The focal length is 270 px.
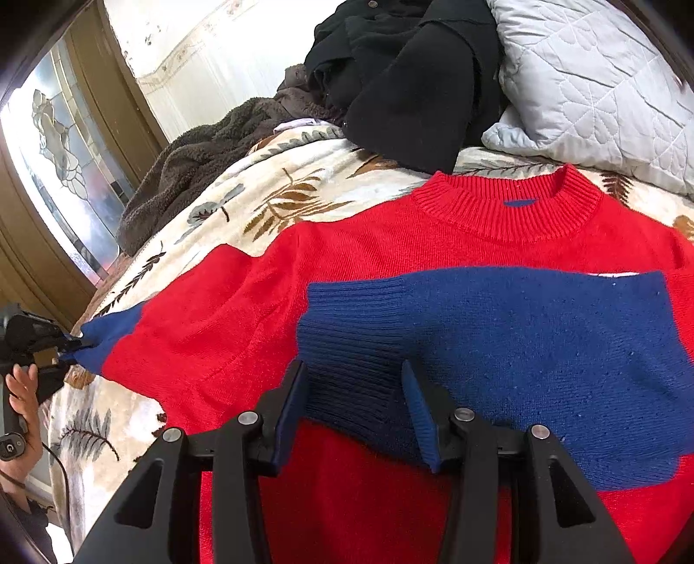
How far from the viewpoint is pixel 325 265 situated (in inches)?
6.55

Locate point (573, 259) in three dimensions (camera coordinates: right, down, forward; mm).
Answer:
(130, -22, 116)

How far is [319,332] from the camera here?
133 millimetres

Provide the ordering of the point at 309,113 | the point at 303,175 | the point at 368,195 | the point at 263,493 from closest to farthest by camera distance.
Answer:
the point at 263,493 → the point at 368,195 → the point at 303,175 → the point at 309,113

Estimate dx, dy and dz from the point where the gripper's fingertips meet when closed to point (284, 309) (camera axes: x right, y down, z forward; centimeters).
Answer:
(-4.0, -2.9, 2.4)

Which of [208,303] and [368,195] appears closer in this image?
[208,303]

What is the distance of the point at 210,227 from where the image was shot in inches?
12.62

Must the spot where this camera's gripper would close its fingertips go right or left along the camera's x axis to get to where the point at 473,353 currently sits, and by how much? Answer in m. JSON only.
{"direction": "right", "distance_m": 0.050}

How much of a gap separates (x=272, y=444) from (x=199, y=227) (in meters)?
0.352

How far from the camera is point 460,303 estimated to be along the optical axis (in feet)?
0.384

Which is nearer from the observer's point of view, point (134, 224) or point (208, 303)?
point (208, 303)

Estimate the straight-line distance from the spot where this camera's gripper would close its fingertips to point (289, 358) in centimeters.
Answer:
3.5

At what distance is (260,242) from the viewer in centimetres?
24.6

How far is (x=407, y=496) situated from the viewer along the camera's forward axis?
0.258 ft

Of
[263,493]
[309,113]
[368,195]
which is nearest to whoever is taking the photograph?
[263,493]

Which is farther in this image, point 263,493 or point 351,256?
point 351,256

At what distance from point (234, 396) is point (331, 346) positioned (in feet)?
0.200

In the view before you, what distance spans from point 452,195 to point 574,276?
10.5 cm

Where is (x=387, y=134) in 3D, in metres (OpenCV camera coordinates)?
(0.043, -0.190, 0.270)

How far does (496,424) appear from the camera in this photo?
82mm

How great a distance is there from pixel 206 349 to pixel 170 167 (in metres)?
0.524

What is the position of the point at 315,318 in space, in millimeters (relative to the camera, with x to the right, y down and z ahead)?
(-18, 11, 139)

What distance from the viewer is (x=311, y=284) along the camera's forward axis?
0.156 metres

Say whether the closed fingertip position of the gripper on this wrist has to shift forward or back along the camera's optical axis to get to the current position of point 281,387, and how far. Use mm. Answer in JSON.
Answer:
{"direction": "back", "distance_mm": 38}

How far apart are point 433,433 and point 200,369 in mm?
142

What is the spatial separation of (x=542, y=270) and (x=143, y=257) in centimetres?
56.1

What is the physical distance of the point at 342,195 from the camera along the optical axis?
0.273 meters
